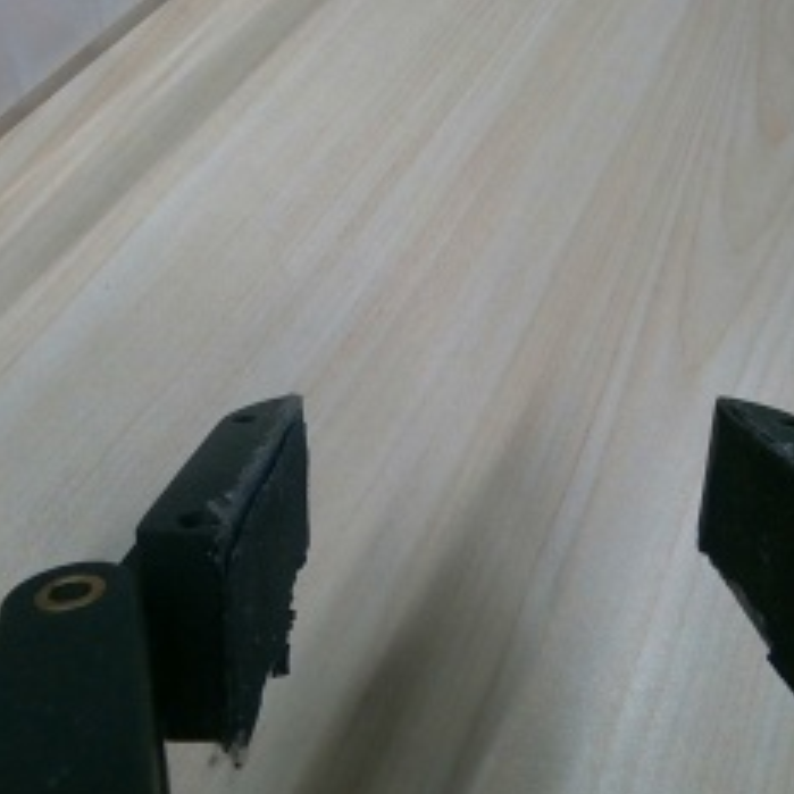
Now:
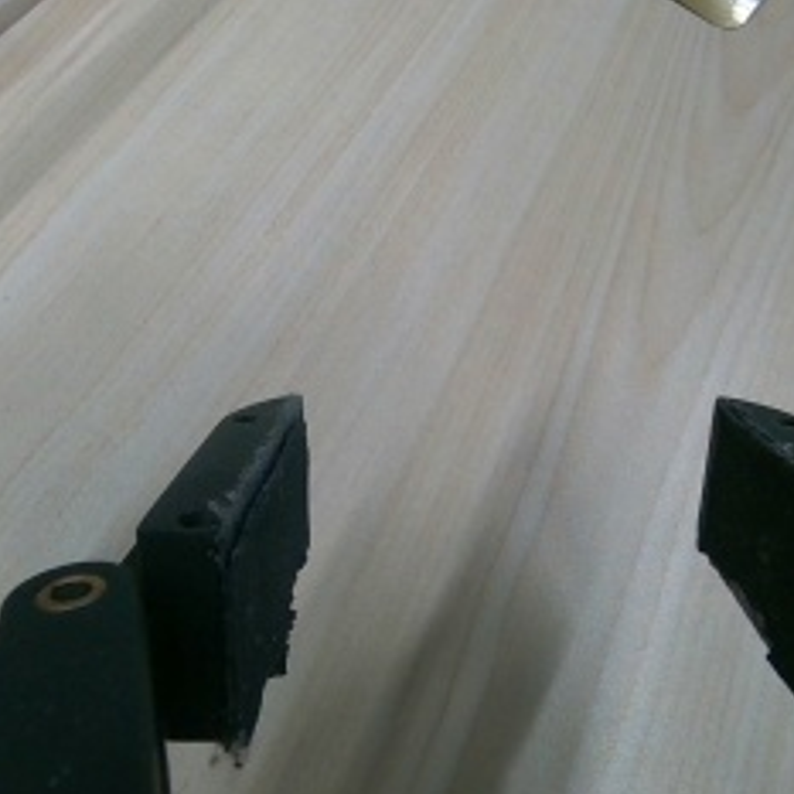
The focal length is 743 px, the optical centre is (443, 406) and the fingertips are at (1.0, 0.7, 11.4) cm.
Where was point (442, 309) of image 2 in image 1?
[498, 312]
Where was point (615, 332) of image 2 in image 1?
[656, 339]
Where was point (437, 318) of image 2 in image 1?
[494, 320]
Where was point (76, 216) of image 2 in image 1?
[170, 215]
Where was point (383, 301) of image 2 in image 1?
[445, 303]
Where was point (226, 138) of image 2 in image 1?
[304, 150]
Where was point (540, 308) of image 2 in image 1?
[587, 315]
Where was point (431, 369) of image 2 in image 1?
[488, 366]
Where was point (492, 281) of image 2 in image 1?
[544, 288]
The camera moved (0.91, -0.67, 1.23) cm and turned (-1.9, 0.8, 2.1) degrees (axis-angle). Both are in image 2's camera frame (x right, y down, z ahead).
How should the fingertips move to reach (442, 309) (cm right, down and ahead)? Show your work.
Match in image 1: (498, 312)
Lens distortion: small
Without the rotation = (498, 312) rotated by (1.9, -0.8, -2.1) degrees = (484, 285)
Shift in x = 484 - 442 = 42 px
Pixels from centre = 484 - 443 = 41 px
Depth = (focal length * move right - pixels from centre * move ahead) / shift = (743 * 0.91 - 41 * 1.23) / 42 = (676.13 - 50.43) / 42 = 625.7 / 42 = 14.9 cm
Right of the camera = (x - centre x) * depth / focal length = (442 - 443) * 14.9 / 743 = 0.0 cm
Down from the camera = (y - centre y) * depth / focal length = (309 - 406) * 14.9 / 743 = -1.9 cm
Offset = (right, down, depth) - fingertips = (0.0, -1.9, 14.9) - (1.0, 0.7, 11.4) = (-1.0, -2.6, 3.5) cm
Between the fingers? no
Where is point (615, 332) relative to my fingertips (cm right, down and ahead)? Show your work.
Match in image 1: (656, 339)
Lens distortion: small
Without the rotation = (656, 339) rotated by (1.9, -0.8, -2.1) degrees = (643, 307)
Shift in x = 643 - 615 = 28 px
Pixels from centre = 643 - 443 = 200 px
Depth = (focal length * move right - pixels from centre * move ahead) / shift = (743 * 0.91 - 200 * 1.23) / 28 = (676.13 - 246) / 28 = 430.13 / 28 = 15.4 cm
Right of the camera = (x - centre x) * depth / focal length = (615 - 443) * 15.4 / 743 = 3.6 cm
Down from the camera = (y - centre y) * depth / focal length = (332 - 406) * 15.4 / 743 = -1.5 cm
Offset = (right, down, depth) - fingertips = (3.6, -1.5, 15.4) - (1.0, 0.7, 11.4) = (2.6, -2.2, 4.0) cm
Between the fingers? no
